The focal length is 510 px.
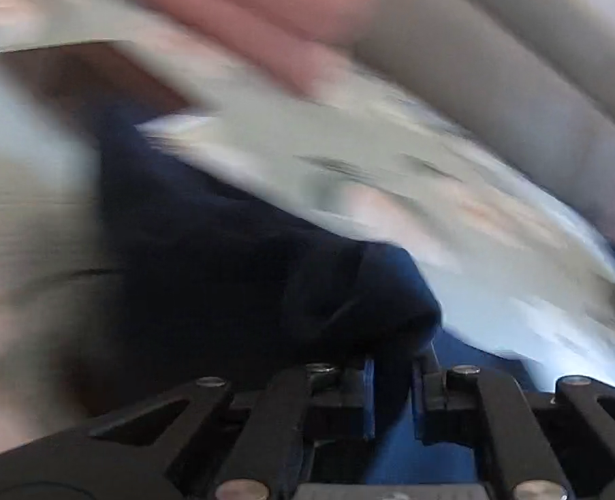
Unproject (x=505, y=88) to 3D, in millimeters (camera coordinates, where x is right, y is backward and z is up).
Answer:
(599, -1438, 495)

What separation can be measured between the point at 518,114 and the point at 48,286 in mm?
1504

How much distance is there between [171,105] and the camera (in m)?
0.590

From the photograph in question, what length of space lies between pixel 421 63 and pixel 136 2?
2.906 feet

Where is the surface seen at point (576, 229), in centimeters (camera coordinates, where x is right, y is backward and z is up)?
(82.6, -143.0, 5.5)

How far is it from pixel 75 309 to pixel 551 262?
94.3 cm

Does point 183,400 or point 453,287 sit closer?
point 183,400

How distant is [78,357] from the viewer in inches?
10.98

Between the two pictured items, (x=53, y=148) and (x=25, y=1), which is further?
(x=25, y=1)

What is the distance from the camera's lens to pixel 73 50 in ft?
1.807

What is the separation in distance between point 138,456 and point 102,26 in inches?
28.72

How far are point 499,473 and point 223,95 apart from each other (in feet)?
2.333

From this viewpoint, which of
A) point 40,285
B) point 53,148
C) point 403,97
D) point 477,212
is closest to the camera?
point 40,285

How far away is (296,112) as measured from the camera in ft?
2.688

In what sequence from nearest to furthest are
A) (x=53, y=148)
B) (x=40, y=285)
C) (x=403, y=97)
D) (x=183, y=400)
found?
(x=183, y=400) < (x=40, y=285) < (x=53, y=148) < (x=403, y=97)

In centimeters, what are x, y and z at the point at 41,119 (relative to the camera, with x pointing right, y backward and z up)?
(-25.3, -42.2, 11.5)

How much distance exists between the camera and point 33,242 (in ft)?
1.054

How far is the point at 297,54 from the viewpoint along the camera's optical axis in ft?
2.925

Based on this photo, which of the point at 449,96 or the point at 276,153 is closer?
the point at 276,153

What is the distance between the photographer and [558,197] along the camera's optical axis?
1.624 meters

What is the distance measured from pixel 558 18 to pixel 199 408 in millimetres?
1669

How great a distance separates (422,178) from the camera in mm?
924

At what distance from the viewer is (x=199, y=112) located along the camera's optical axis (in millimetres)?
625
